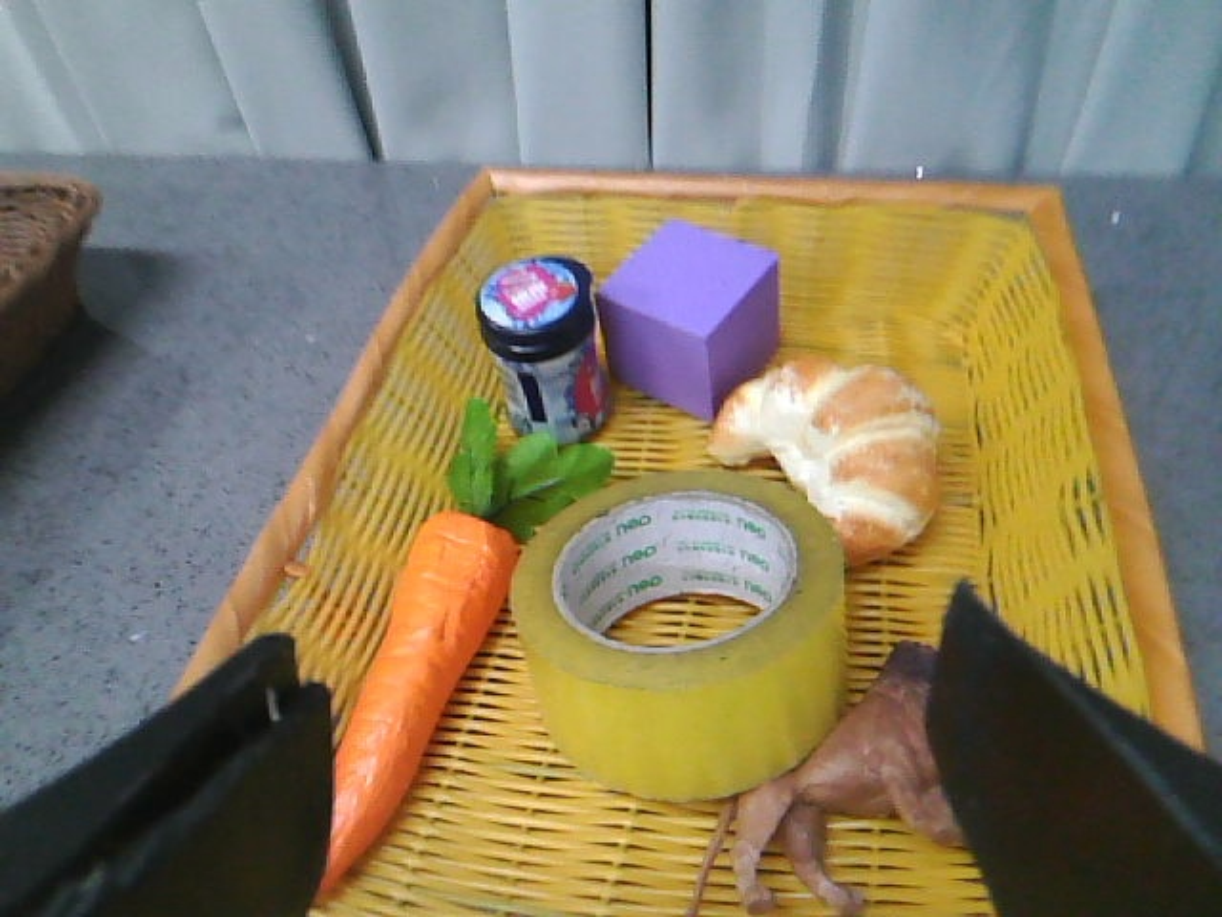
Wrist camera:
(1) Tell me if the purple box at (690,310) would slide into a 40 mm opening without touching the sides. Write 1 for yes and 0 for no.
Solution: 0
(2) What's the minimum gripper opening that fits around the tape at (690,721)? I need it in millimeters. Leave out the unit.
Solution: 101
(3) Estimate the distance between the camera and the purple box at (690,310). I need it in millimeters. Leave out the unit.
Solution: 405
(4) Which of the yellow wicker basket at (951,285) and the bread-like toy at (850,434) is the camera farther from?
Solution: yellow wicker basket
